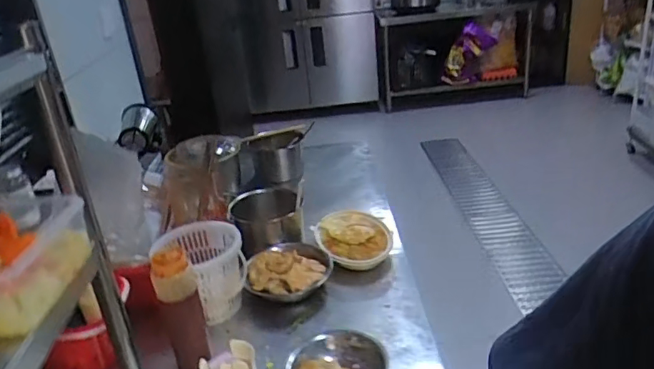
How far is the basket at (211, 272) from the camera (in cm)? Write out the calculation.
Edges: (207, 221), (207, 325)
True span ≈ 21.4 cm
Apparent span = 325 - 221 = 104 px
Focal length ≈ 530 px
Distance from the camera = focal length · true span / apparent span = 530 · 21.4 / 104 = 109.1 cm
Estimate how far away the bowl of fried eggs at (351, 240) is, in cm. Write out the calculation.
Edges: (315, 239), (392, 239)
True span ≈ 18.0 cm
Apparent span = 392 - 315 = 77 px
Distance from the camera = focal length · true span / apparent span = 530 · 18.0 / 77 = 123.9 cm
